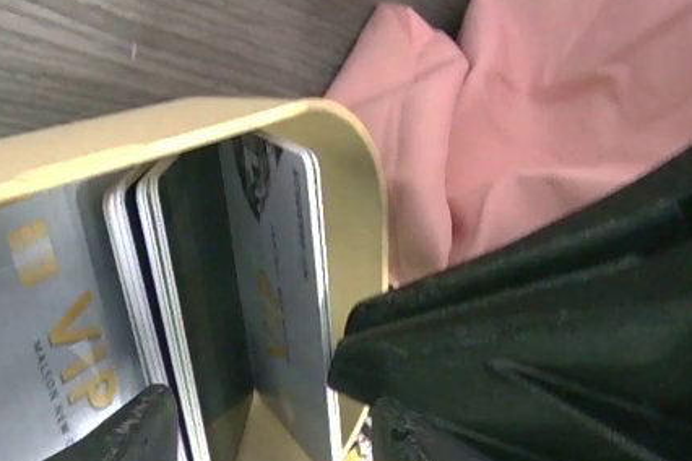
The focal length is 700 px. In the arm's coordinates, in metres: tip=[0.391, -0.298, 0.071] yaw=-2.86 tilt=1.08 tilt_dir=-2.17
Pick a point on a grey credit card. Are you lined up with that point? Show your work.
Grey credit card: pixel (2, 280)
Where the gripper would land, going straight down: (105, 360)
Gap right in the image ≈ -0.041 m
Gap up in the image ≈ 0.031 m
Image right, in the arm's axes = (cos(yaw), sin(yaw)) = (cos(-2.86), sin(-2.86)) = (-0.961, -0.278)
Image up, in the arm's axes = (-sin(yaw), cos(yaw)) = (0.278, -0.961)
Move = gap right × image right + gap up × image up = -0.041 × (-0.961, -0.278) + 0.031 × (0.278, -0.961) = (0.048, -0.018) m
Goal = tip + move = (0.391, -0.298) + (0.048, -0.018) = (0.439, -0.316) m
Distance to move = √(0.048² + (-0.018)²) = 0.051 m
Lined up (within 0.02 m)? 0.051 ≥ 0.02, so no
